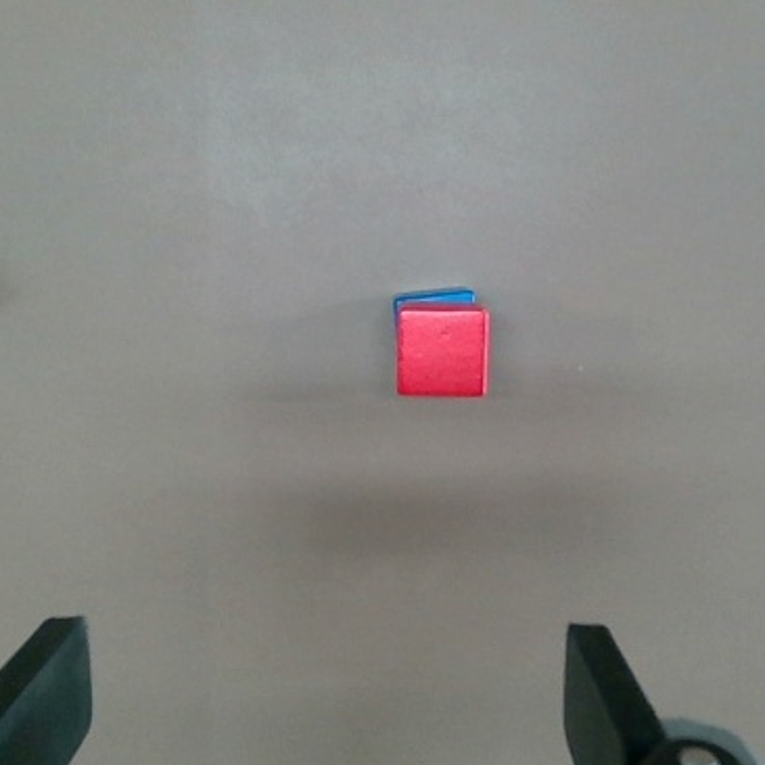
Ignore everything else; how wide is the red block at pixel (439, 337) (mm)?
Roughly 49 mm.
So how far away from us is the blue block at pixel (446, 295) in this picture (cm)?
Roughly 49.4 cm.
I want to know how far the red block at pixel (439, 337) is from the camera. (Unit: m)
Roughly 0.445 m.
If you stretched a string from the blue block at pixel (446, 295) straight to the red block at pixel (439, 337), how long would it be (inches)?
Roughly 2.2 in.
